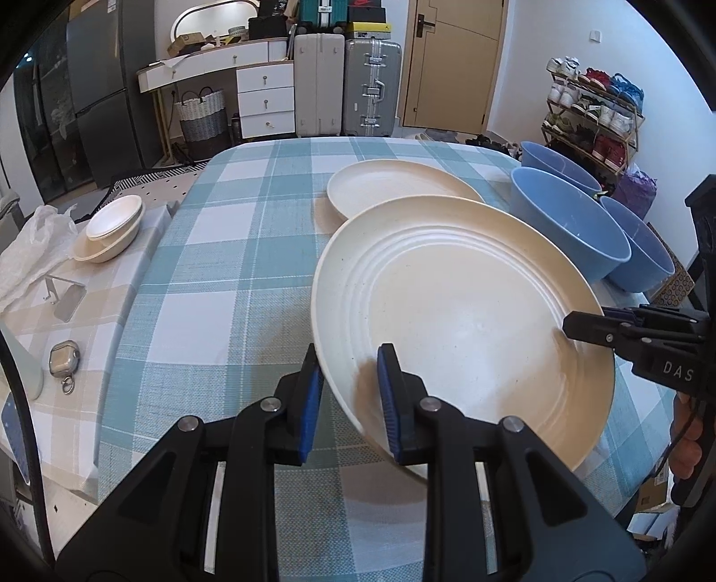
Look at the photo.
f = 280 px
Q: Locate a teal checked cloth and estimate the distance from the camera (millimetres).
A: x=233, y=269, 303 mm
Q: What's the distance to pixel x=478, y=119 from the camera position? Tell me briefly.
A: From the viewpoint of this photo, pixel x=478, y=119 is 2618 mm away.
